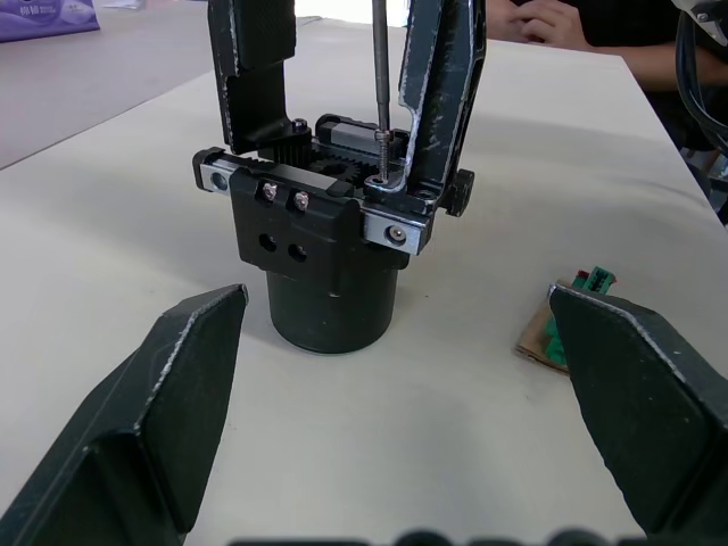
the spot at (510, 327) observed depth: 17 centimeters
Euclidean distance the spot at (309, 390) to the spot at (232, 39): 10 centimeters
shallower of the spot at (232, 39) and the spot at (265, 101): The spot at (232, 39)
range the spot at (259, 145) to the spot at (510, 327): 11 centimeters
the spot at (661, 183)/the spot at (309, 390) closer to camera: The spot at (309, 390)
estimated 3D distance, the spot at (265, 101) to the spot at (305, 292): 6 centimeters
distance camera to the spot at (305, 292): 13 centimeters
